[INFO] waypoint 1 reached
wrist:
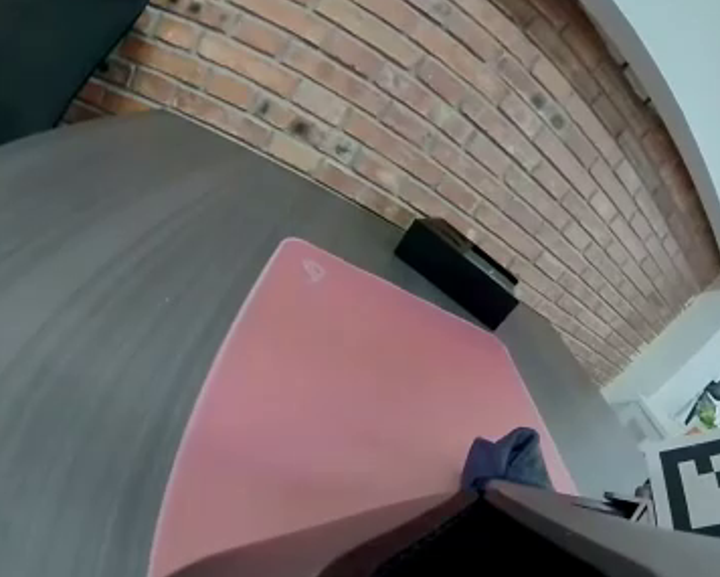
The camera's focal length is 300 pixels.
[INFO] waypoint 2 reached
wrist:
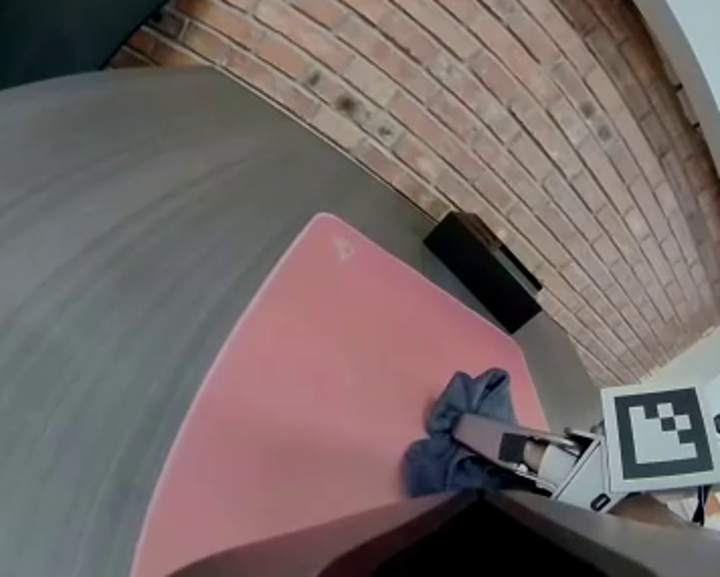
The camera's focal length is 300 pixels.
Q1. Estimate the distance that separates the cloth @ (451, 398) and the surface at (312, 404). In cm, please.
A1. 11 centimetres

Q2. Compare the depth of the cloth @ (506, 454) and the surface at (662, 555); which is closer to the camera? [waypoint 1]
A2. The surface at (662, 555)

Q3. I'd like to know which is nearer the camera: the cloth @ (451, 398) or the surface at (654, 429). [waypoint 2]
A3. The surface at (654, 429)

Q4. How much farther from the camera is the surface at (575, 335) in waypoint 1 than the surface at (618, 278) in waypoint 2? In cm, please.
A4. 20 centimetres

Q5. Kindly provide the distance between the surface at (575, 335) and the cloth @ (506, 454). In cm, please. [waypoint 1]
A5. 101 centimetres

